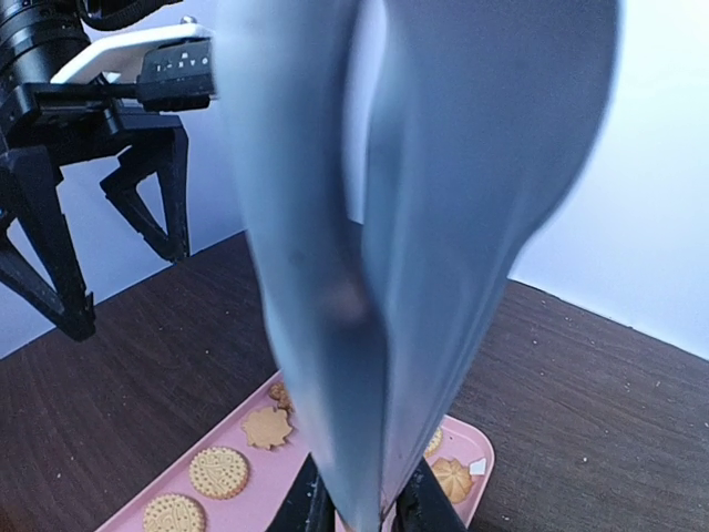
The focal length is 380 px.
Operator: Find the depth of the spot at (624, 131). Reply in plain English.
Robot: The spot at (624, 131) lies at roughly 418 millimetres from the camera.
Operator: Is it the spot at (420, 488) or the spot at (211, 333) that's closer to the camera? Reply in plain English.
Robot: In this photo, of the spot at (420, 488) and the spot at (211, 333), the one closer to the camera is the spot at (420, 488).
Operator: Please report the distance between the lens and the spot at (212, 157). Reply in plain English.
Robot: In this image, the depth of the spot at (212, 157) is roughly 576 millimetres.
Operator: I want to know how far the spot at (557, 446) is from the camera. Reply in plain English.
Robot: The range from the camera to the spot at (557, 446) is 308 millimetres.
